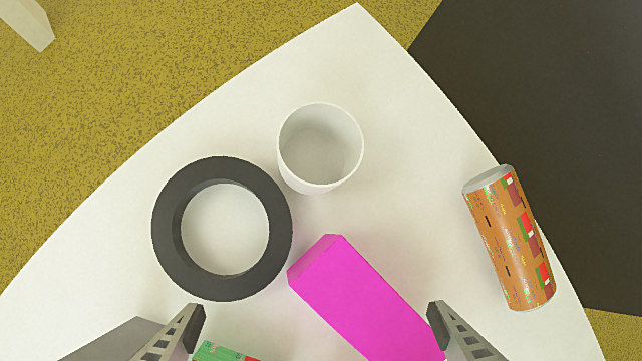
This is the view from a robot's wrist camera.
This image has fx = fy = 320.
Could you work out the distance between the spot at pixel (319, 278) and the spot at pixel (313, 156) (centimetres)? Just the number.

11.4

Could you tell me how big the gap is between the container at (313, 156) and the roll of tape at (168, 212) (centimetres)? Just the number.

0.8

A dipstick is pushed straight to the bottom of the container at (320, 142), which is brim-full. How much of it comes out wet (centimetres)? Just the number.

5.6

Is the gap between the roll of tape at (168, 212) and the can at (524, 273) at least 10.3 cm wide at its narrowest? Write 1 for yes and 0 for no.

1

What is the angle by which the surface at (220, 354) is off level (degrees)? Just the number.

90

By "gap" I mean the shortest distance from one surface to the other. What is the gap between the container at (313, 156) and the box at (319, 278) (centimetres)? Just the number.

3.1

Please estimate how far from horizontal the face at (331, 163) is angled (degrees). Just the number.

0

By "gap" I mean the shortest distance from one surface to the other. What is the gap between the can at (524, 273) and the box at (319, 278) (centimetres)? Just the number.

8.6

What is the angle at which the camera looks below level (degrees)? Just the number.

78

